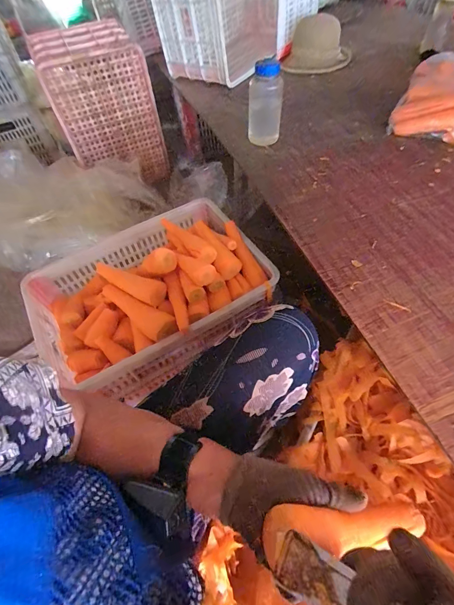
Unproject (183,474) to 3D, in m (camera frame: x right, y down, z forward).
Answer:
(-0.045, 0.177, 0.311)

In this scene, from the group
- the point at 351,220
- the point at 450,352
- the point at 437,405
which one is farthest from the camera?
the point at 351,220

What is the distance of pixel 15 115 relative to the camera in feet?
4.012

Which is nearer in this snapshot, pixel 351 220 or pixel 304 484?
pixel 304 484

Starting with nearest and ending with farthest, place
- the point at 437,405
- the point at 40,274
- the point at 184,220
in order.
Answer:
the point at 437,405 → the point at 40,274 → the point at 184,220

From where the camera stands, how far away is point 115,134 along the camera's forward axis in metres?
1.106

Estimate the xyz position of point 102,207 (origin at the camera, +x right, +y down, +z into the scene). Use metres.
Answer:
(-0.428, -0.327, 1.042)

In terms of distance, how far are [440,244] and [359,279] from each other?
18.3 cm

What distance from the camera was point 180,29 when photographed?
971 millimetres

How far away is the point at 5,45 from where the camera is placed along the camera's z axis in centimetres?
106.2

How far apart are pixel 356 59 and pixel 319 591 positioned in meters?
1.450

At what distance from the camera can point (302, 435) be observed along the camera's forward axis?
19.15 inches

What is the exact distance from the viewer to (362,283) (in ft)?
1.727

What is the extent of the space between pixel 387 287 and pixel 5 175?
1231mm

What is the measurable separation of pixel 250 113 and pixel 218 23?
1.394 ft

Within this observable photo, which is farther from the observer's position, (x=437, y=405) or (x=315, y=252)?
(x=315, y=252)

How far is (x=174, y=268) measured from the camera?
0.628 meters

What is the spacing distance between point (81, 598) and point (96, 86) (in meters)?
1.210

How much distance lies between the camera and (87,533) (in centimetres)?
24.5

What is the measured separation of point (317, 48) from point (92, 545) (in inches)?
56.76

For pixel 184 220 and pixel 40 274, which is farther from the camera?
pixel 184 220

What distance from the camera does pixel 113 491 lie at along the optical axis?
29.4 cm

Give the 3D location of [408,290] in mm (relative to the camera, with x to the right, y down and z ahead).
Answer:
(308, -21, 515)
